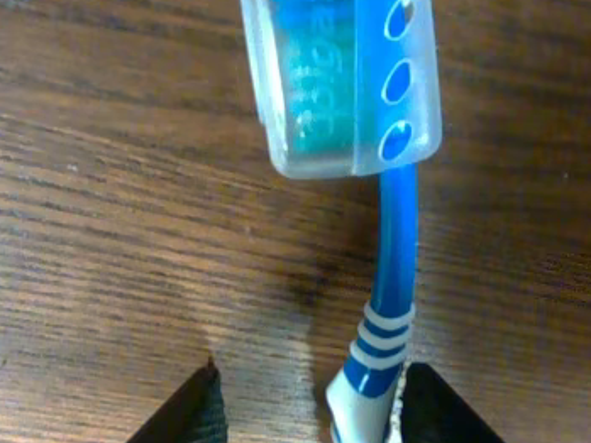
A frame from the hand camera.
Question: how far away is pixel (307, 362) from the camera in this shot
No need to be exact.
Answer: 10cm

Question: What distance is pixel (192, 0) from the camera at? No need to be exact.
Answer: 8cm

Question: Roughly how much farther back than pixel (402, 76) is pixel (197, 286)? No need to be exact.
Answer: 2cm

